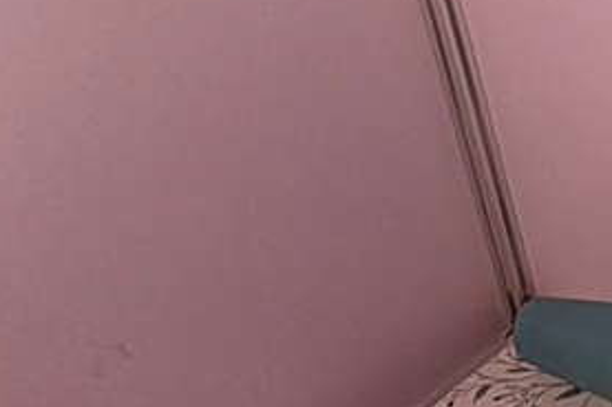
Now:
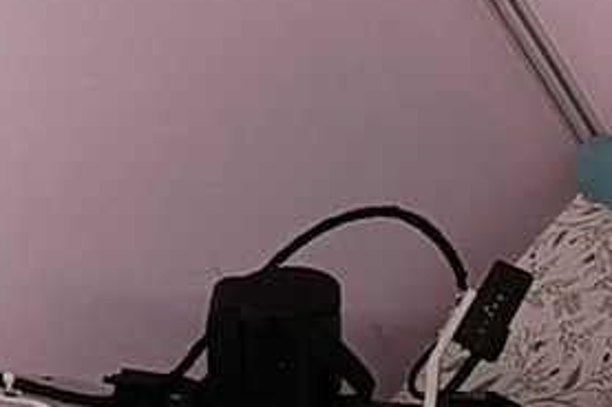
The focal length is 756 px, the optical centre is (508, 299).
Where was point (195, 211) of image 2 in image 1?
[115, 275]
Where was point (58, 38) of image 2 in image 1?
[22, 34]
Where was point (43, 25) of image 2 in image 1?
[10, 13]
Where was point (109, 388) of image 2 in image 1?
moved
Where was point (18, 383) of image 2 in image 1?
moved
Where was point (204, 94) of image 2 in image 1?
[158, 147]
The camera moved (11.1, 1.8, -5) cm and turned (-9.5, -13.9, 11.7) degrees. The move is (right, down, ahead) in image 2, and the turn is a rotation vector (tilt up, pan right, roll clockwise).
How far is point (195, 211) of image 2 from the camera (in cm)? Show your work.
Match in image 1: (115, 275)
Lens distortion: too large to triangulate
Depth by eye ≈ 68.7 cm
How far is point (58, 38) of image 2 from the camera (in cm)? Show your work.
Match in image 1: (22, 34)
Lens distortion: too large to triangulate
Depth by eye ≈ 57.8 cm
